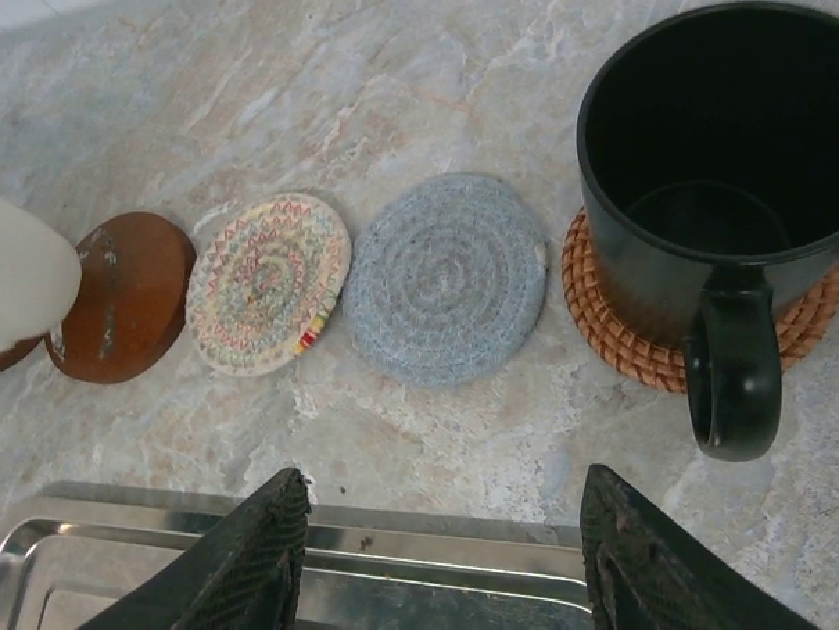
**Question:** How far are you from the wicker coaster @ (608, 339)? Measure from the fingertips. Answer in millimeters.
**Answer:** The fingertips are 152 mm from the wicker coaster @ (608, 339).

**Question:** In the photo, does the patterned @ (268, 283) appear to the left of the hand?
**Answer:** Yes

**Question:** Tell me whether the tray @ (150, 519) sits left of the fingers.
**Answer:** Yes

**Question:** Check the distance from my fingertips to the brown coaster @ (122, 297). Answer in millimeters.
**Answer:** About 297 mm straight-line.

**Question:** Compute the displacement from the fingertips to the black mug @ (732, 172) in the end-effector frame. Answer in millimeters.
**Answer:** The black mug @ (732, 172) is 116 mm to the right, 24 mm up and 146 mm forward.

**Question:** How far forward is the tray @ (150, 519), measured from the fingertips along where the gripper points, in millimeters?
**Answer:** 120 mm from the fingertips.

**Question:** How far past the fingertips, in the pointing direction, is the patterned @ (268, 283), in millimeters?
**Answer:** Still 199 mm.

